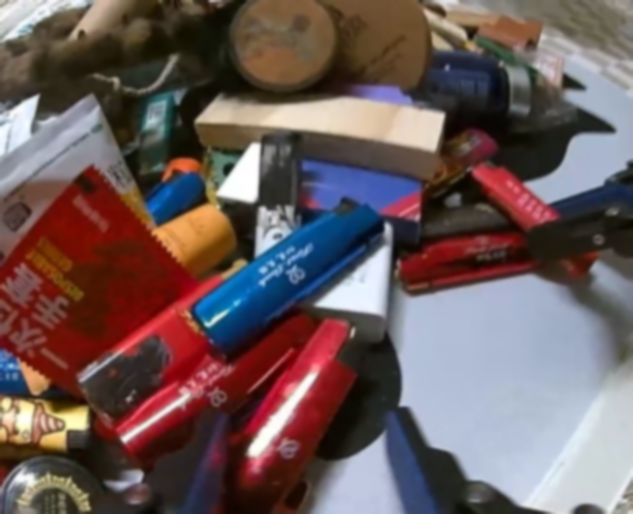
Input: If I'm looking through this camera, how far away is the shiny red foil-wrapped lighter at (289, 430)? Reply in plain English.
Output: Along the camera's viewing axis, the shiny red foil-wrapped lighter at (289, 430) is 11.1 centimetres out.
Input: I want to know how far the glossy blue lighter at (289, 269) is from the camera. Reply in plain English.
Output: Relative to the camera, the glossy blue lighter at (289, 269) sits at a depth of 13.5 centimetres.
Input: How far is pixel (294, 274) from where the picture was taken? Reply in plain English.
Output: The range from the camera to pixel (294, 274) is 13.5 centimetres.
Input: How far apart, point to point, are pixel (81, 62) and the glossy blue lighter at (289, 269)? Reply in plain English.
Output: From pixel (81, 62) to the glossy blue lighter at (289, 269) it is 16.2 centimetres.
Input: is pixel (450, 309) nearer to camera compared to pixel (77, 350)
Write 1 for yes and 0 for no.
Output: 0
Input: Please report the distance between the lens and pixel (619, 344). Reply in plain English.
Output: Seen from the camera, pixel (619, 344) lies at a depth of 15.8 centimetres.
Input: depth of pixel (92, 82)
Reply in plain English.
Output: The camera sees pixel (92, 82) at a depth of 17.4 centimetres.
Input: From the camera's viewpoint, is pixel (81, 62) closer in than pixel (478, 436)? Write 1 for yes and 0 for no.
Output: 0
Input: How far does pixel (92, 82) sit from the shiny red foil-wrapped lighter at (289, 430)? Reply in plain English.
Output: Between the shiny red foil-wrapped lighter at (289, 430) and pixel (92, 82), the distance is 19.8 centimetres.
